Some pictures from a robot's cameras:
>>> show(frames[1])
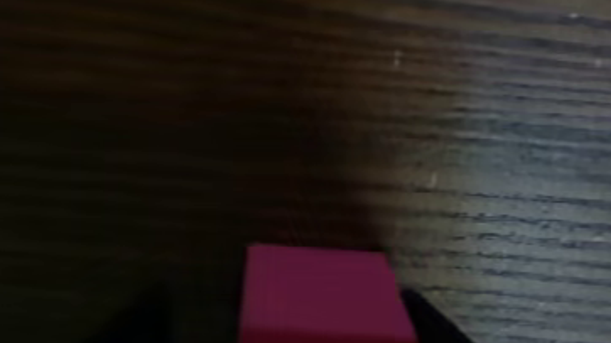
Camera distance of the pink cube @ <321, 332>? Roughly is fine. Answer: approx. 78 mm
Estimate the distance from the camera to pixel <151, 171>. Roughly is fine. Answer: approx. 99 mm
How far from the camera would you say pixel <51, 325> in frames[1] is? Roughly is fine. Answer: approx. 107 mm
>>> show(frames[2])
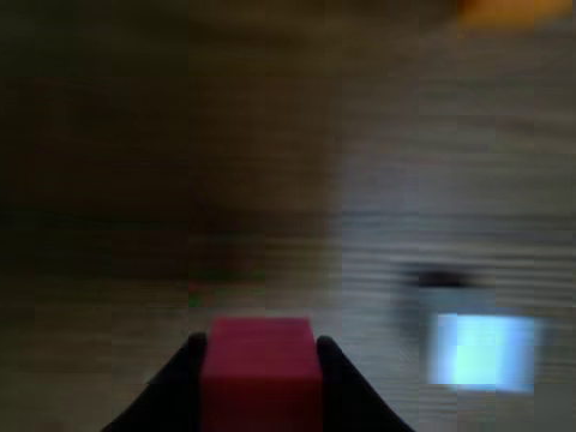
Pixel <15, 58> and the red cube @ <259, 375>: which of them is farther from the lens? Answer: pixel <15, 58>
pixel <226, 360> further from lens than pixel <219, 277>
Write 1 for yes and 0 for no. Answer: 0
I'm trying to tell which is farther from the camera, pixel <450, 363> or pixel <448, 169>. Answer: pixel <448, 169>
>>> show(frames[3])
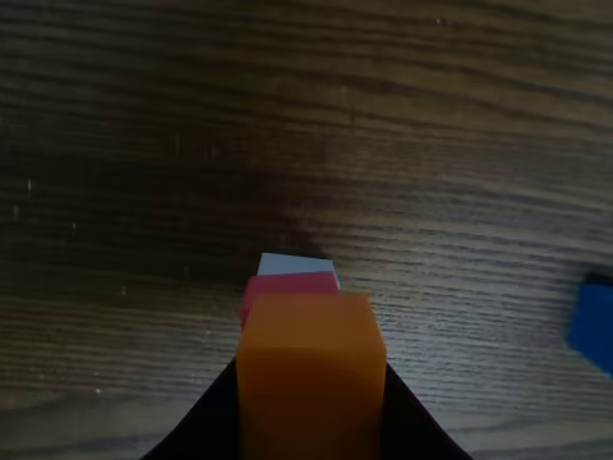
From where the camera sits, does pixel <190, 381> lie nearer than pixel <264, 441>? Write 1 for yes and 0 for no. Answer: 0
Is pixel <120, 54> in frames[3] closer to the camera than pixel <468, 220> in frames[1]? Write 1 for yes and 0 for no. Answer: 0
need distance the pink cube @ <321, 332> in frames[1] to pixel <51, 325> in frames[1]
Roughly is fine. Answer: approx. 60 mm
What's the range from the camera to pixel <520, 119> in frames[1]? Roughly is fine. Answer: approx. 99 mm
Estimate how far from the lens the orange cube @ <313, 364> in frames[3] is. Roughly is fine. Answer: approx. 74 mm
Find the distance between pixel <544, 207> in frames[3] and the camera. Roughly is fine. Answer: approx. 153 mm
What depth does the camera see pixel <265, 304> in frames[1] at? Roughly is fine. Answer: approx. 83 mm
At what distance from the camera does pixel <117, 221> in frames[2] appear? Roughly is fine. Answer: approx. 142 mm
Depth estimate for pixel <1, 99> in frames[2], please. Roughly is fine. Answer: approx. 131 mm
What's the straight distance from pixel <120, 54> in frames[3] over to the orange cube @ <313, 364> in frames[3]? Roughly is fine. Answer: approx. 122 mm
